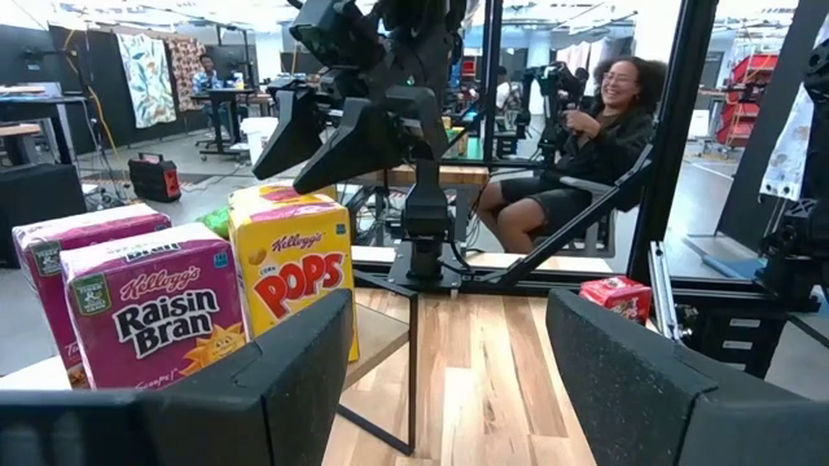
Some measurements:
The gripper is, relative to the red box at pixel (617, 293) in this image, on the left.
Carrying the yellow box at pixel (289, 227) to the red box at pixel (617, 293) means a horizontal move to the right in the frame.
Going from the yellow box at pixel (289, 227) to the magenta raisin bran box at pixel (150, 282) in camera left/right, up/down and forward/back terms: 4.8 centimetres to the left, 2.9 centimetres down and 6.9 centimetres back.
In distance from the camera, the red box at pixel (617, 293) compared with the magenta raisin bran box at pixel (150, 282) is farther.
